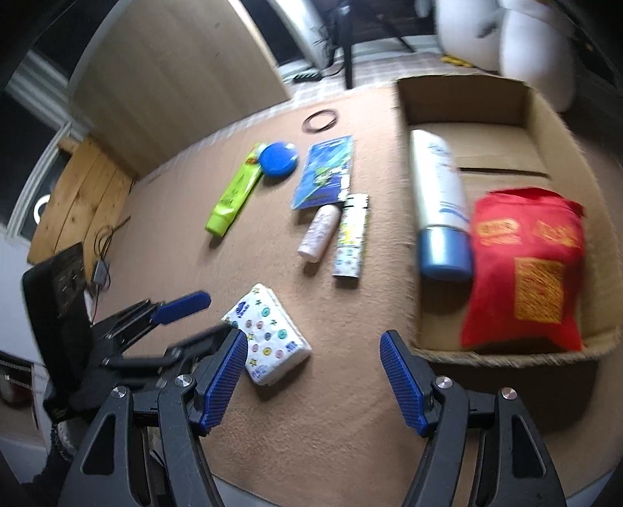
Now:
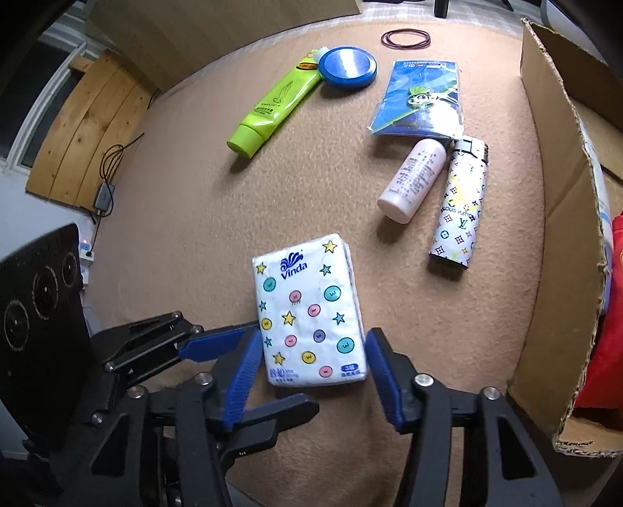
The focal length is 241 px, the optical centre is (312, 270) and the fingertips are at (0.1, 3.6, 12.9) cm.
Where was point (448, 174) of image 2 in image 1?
[341, 224]
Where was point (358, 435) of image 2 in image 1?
[317, 407]
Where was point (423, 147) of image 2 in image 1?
[322, 212]
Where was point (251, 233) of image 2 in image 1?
[228, 288]
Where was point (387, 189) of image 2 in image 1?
[301, 244]
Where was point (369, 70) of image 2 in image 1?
[292, 159]
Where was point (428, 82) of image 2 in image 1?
[328, 161]
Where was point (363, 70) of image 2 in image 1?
[288, 161]
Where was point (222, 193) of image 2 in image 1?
[205, 263]
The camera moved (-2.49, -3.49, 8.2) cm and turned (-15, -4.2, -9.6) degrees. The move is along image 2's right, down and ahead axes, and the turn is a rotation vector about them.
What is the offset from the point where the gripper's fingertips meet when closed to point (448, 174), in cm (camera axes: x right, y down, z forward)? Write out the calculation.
Same point in image 1: (341, 224)
Lens distortion: too large to triangulate
Depth ≈ 11.3 cm
Right of the camera ≈ 7.7 cm
Down from the camera ≈ -5.4 cm
From the fingertips = (right, down, depth) - fingertips = (7.7, -5.4, 11.3) - (0.1, 3.6, 12.9) = (7.6, -9.0, -1.6) cm
Would the fingertips close on that exact spot? no
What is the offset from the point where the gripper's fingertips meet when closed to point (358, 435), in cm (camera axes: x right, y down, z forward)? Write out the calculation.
Same point in image 1: (317, 407)
Lens distortion: too large to triangulate
Depth ≈ 11.7 cm
Right of the camera ≈ 2.7 cm
Down from the camera ≈ 9.9 cm
From the fingertips = (right, down, depth) - fingertips = (2.7, 9.9, 11.7) - (0.1, 3.6, 12.9) = (2.6, 6.3, -1.2) cm
Would the fingertips close on that exact spot? no
